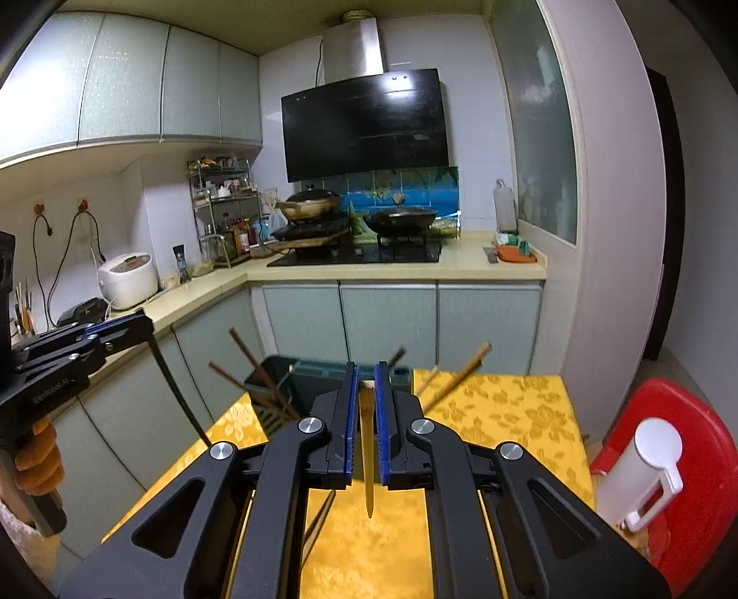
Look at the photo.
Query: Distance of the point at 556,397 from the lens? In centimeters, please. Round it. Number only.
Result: 44
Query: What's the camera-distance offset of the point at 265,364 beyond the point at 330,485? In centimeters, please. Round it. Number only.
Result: 32
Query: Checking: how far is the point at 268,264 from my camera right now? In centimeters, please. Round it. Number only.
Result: 122
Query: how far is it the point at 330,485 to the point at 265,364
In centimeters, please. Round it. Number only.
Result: 35
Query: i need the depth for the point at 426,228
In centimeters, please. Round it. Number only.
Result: 116
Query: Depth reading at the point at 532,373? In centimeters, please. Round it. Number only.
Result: 94
